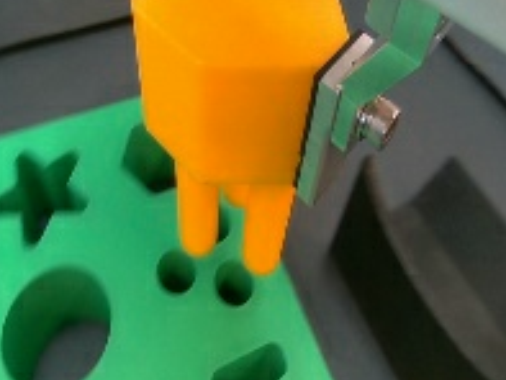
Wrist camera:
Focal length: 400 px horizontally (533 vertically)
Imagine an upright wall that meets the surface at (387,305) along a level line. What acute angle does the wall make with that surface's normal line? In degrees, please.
Approx. 89 degrees
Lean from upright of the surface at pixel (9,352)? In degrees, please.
Approx. 4 degrees
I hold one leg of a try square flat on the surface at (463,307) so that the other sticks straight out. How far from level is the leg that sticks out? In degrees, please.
Approx. 90 degrees
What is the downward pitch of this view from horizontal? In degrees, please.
Approx. 50 degrees
